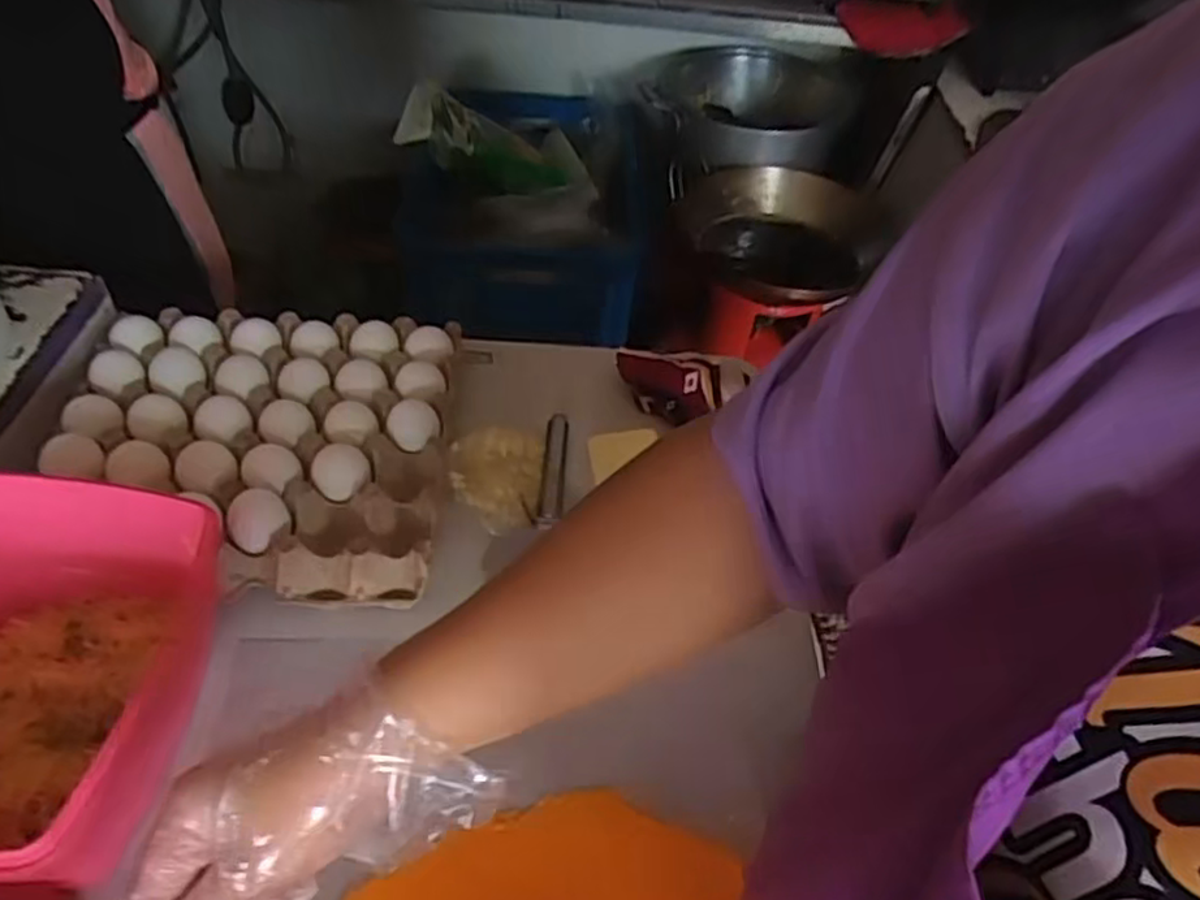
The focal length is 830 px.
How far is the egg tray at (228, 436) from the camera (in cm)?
63.8
